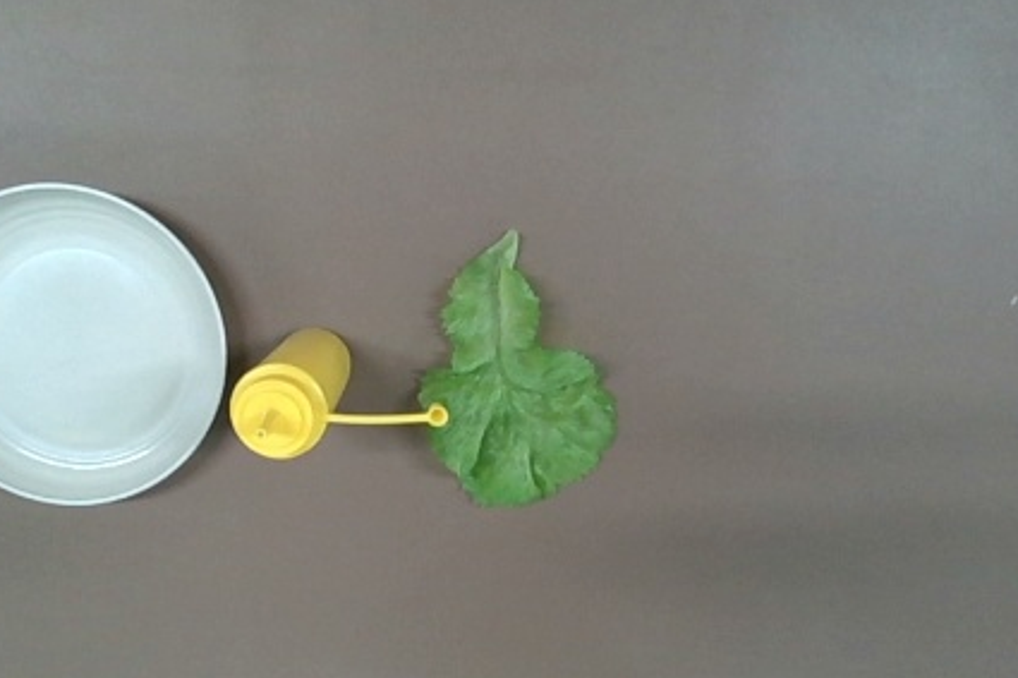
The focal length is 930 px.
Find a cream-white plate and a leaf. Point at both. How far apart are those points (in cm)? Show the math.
Cream-white plate: at (61, 324), depth ≈ 57.7 cm
Leaf: at (530, 427), depth ≈ 58.5 cm
Offset across the image ≈ 30.0 cm
Depth offset = 58.5 - 57.7 = 0.8 cm
Total distance = √(offset across the image² + depth offset²) = √(30.0² + 0.8²) = 30.0 cm
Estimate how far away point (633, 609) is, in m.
0.621
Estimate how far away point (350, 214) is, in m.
0.569
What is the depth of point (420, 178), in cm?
56.4
